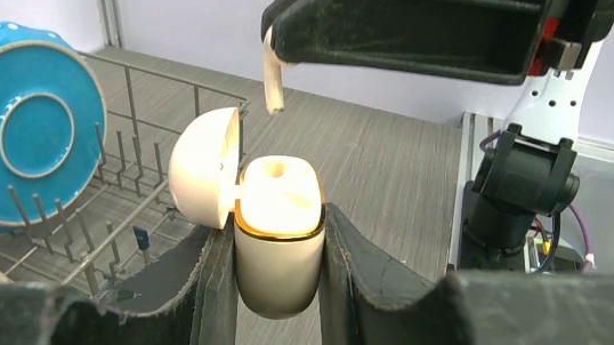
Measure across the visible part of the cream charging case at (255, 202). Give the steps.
Actual span ≈ 5.1 cm
Edge pixels: (196, 119), (317, 288)
Apparent span = sqrt((317 - 196)^2 + (288 - 119)^2) = 208 px
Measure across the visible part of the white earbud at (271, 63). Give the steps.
Actual span ≈ 2.6 cm
Edge pixels: (269, 29), (275, 112)
Apparent span = sqrt((275 - 269)^2 + (112 - 29)^2) = 83 px
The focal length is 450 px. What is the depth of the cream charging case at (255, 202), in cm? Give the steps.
Depth = focal length * actual span / apparent span = 450 * 5.1 / 208 = 11.0 cm
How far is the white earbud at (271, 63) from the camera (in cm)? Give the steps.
Depth = focal length * actual span / apparent span = 450 * 2.6 / 83 = 14.1 cm
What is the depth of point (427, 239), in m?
0.527
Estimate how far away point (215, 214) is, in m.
0.100
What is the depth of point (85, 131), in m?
0.456
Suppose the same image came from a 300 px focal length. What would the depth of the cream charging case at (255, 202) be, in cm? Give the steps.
Depth = focal length * actual span / apparent span = 300 * 5.1 / 208 = 7.4 cm
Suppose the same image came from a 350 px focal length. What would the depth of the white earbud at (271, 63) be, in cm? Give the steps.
Depth = focal length * actual span / apparent span = 350 * 2.6 / 83 = 11.0 cm
